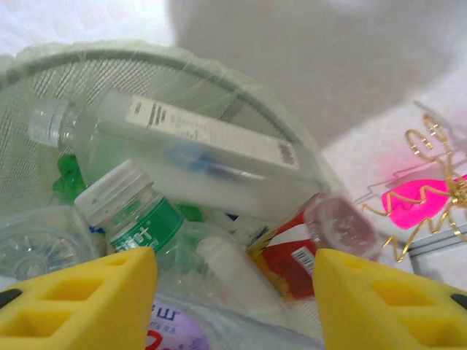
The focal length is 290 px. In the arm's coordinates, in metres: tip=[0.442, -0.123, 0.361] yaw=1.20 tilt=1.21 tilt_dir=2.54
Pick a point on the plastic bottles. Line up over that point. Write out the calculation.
Plastic bottles: pixel (197, 149)
Spot straight below the gripper: (164, 301)
Gap right in the image ≈ 0.004 m
Gap up in the image ≈ 0.096 m
Image right, in the arm's axes = (cos(yaw), sin(yaw)) = (cos(1.20), sin(1.20)) = (0.362, 0.932)
Image up, in the arm's axes = (-sin(yaw), cos(yaw)) = (-0.932, 0.362)
Move = gap right × image right + gap up × image up = 0.004 × (0.362, 0.932) + 0.096 × (-0.932, 0.362) = (-0.088, 0.038) m
Target = tip + move = (0.442, -0.123) + (-0.088, 0.038) = (0.354, -0.085) m
Length of the move = √((-0.088)² + 0.038²) = 0.096 m
Lined up before the move (within 0.02 m)? 0.096 ≥ 0.02, so no
